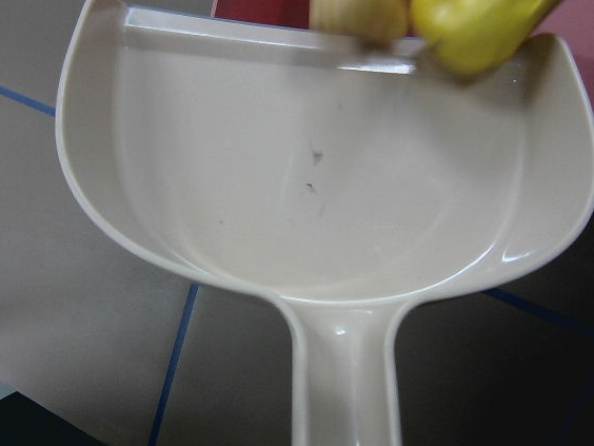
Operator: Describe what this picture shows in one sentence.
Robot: A cream-coloured dustpan with a few dark specks in it is held above a grey tiled floor with blue lines, with blurry yellow and tan objects at the top edge.
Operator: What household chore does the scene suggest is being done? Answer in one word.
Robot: Cleaning
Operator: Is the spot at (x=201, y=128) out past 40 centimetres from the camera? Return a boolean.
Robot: false
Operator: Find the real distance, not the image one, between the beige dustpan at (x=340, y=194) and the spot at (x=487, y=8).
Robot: 10.7 centimetres
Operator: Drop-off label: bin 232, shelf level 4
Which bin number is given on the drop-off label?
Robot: Bin 232
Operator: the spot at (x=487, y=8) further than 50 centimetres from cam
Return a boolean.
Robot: false
